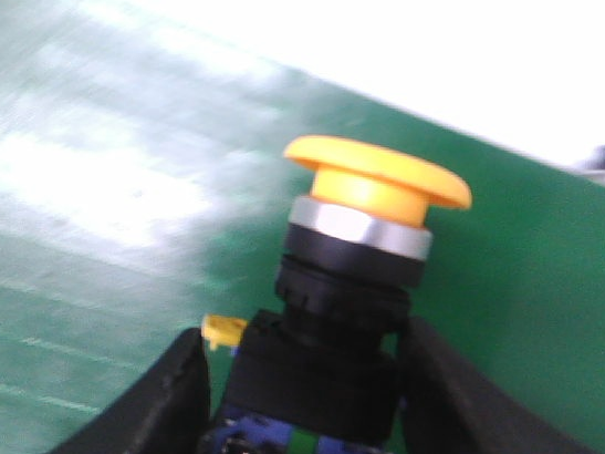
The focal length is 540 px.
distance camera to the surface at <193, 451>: 71 mm
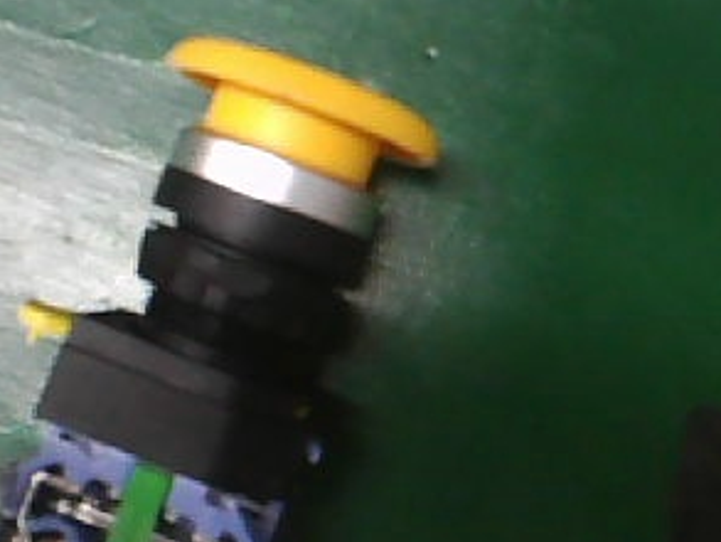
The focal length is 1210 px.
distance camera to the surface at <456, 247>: 181 mm
